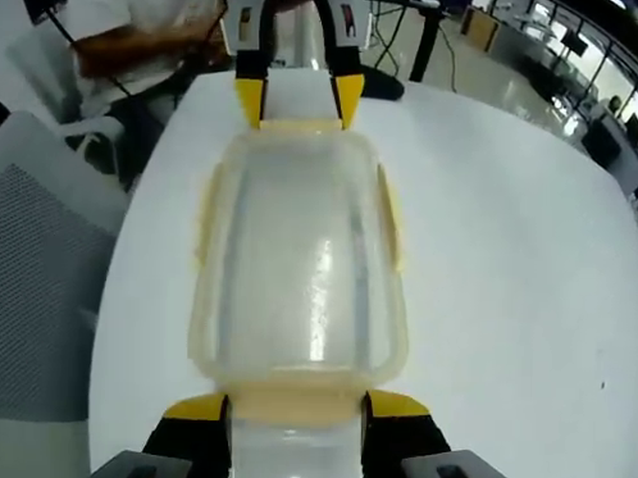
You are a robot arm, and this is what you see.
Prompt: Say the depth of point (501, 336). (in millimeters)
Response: 195 mm

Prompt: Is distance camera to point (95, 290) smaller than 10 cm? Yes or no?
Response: No

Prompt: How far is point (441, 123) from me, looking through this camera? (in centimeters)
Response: 33 cm

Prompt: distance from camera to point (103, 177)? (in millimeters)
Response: 211 mm

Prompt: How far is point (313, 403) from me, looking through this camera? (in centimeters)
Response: 10 cm

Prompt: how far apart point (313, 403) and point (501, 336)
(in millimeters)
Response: 193 mm

